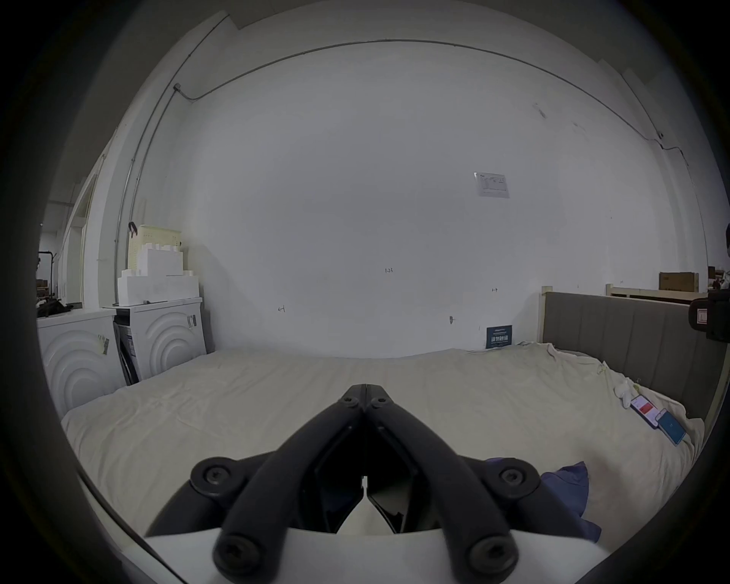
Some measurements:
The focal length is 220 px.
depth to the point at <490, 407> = 20.5 inches
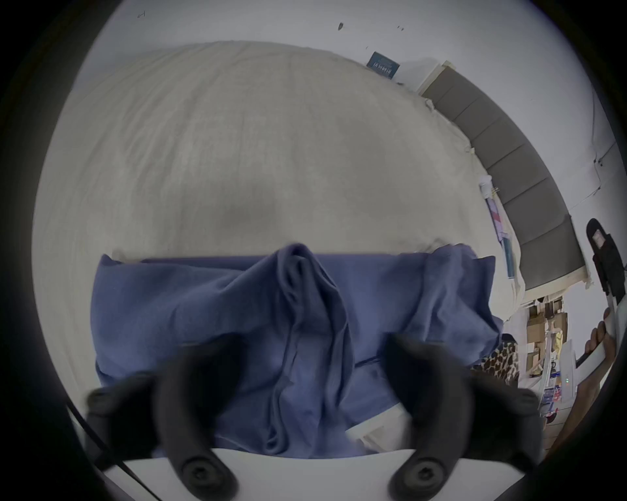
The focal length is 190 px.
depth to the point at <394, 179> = 9.5 inches
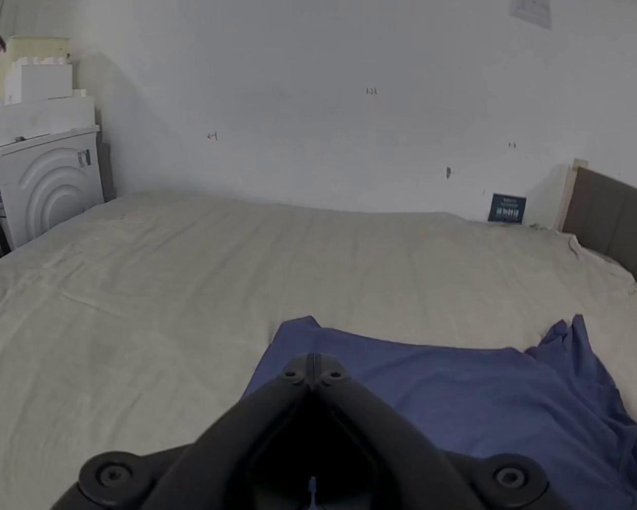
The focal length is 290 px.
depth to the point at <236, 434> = 2.5 inches
